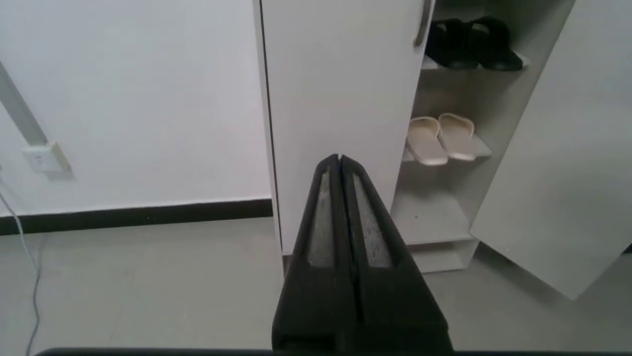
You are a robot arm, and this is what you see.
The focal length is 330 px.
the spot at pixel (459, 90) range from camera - 80.4 centimetres.
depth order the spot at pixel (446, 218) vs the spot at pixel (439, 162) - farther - The spot at pixel (446, 218).
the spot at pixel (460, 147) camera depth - 67.8 centimetres.
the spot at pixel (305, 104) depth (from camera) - 49.7 centimetres.
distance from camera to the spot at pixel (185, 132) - 79.0 centimetres.
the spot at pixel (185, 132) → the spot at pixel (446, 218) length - 66.9 centimetres.
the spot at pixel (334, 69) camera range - 47.0 centimetres.
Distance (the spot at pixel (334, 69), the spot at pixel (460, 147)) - 35.3 centimetres.
